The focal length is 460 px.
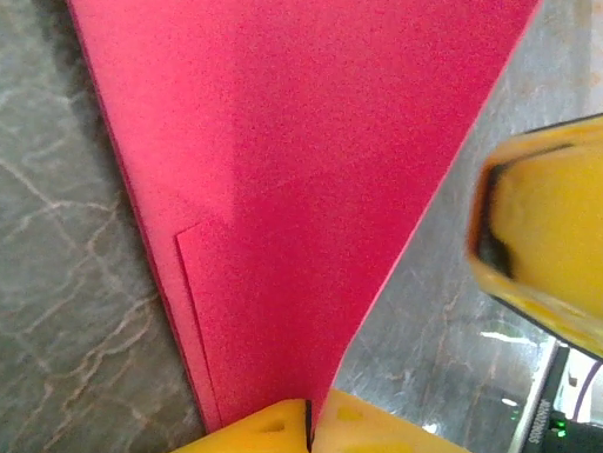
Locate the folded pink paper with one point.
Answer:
(296,139)

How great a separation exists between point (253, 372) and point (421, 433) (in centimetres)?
3.1

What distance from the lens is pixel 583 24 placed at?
1.248ft

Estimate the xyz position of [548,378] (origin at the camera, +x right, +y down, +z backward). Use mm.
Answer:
(202, 124, -366)

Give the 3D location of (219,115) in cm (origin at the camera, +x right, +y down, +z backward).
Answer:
(-1.3, -1.7, -7.4)

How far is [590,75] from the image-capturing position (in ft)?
1.429

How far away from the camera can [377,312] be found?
0.129 m

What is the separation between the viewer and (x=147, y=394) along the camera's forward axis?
71mm

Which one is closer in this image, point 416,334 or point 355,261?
point 355,261

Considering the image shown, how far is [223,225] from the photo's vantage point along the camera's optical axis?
77mm

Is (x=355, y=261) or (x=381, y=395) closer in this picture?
(x=355, y=261)

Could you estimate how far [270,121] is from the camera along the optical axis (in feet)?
0.266

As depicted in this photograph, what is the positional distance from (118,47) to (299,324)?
5.7cm

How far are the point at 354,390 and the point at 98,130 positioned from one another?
9.1 centimetres

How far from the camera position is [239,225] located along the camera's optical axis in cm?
7.9

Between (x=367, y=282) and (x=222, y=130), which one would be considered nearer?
(x=222, y=130)

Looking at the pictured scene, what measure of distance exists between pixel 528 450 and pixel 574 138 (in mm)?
326

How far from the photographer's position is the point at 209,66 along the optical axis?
2.80 inches
